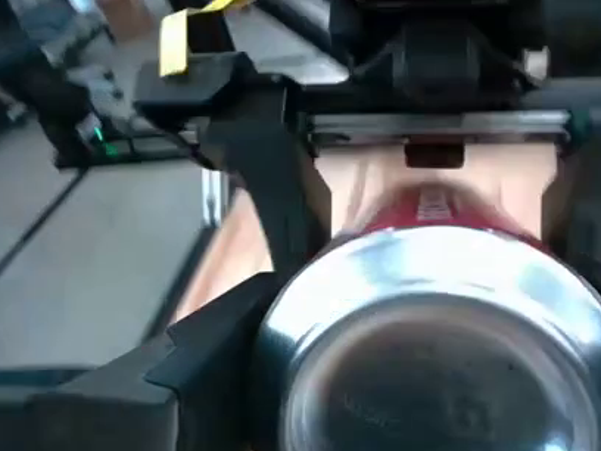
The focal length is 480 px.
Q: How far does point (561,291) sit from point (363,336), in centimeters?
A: 2.9 cm.
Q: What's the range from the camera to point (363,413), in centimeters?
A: 7.1 cm.
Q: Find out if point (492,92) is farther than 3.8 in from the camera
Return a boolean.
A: True
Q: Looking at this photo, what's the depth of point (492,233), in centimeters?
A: 6.8 cm.
